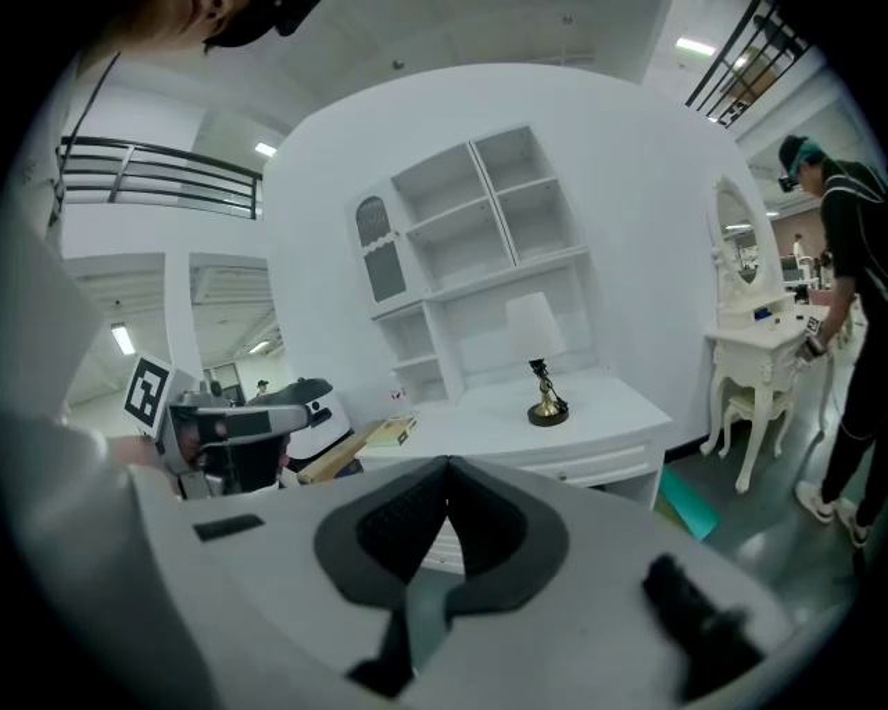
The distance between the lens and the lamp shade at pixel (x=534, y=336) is 53.7 centimetres.
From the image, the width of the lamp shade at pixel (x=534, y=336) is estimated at 13.1 centimetres.
